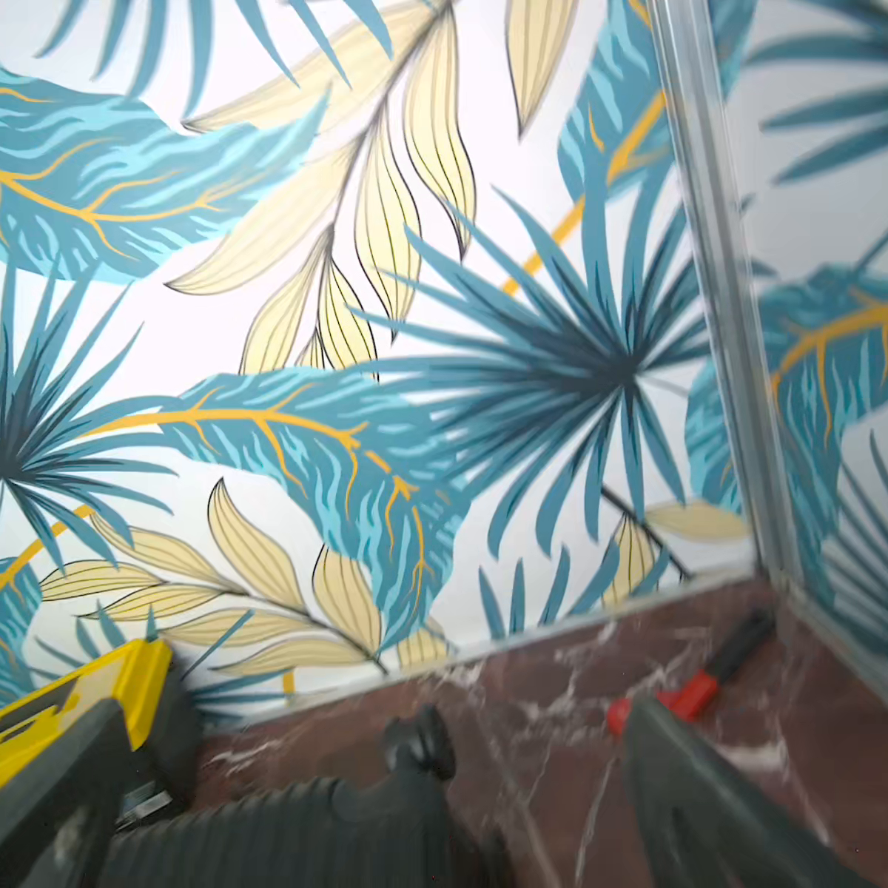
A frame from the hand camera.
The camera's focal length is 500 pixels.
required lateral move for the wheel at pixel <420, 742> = right
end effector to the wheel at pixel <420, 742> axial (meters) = 0.170
